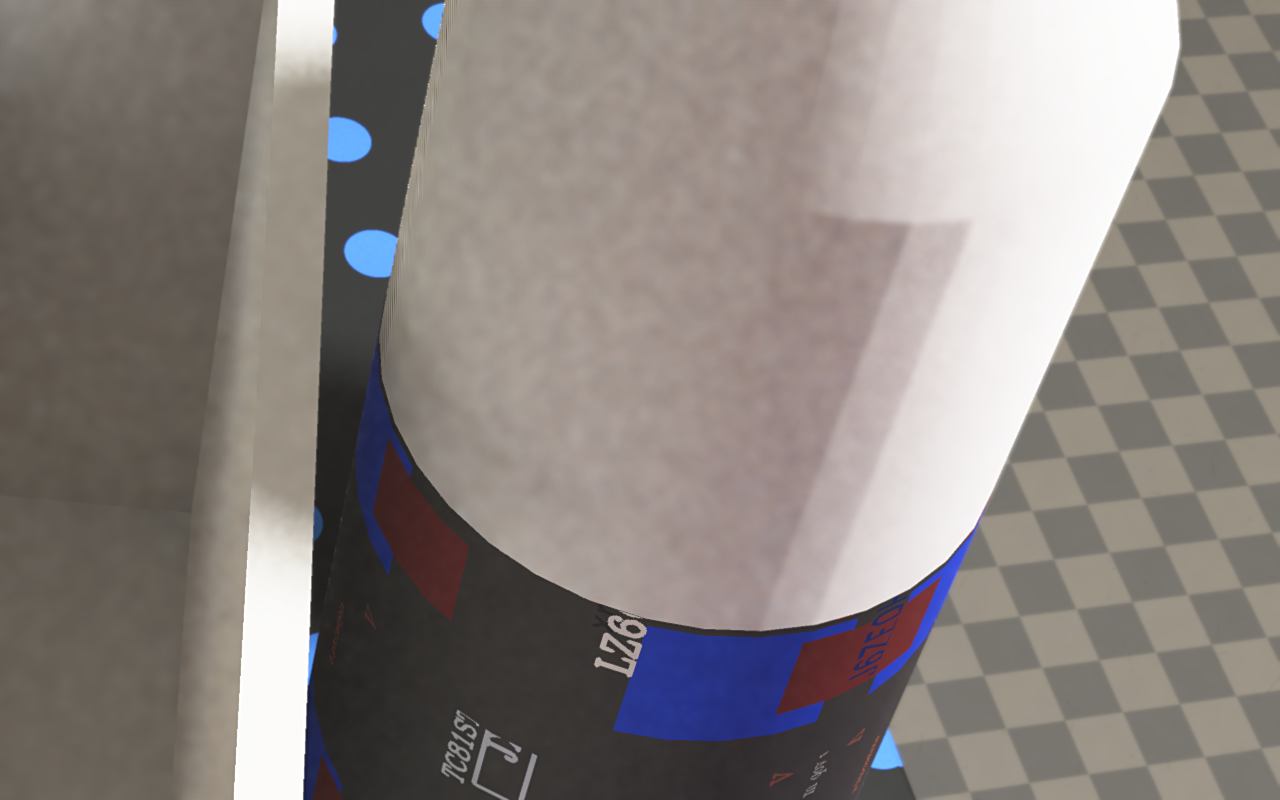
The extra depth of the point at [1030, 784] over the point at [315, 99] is 109.8cm.
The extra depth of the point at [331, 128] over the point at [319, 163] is 24.6cm.
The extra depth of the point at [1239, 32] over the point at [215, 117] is 142.0cm.
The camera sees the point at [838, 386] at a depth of 37.4cm.
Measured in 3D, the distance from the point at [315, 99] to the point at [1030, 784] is 114.6cm.
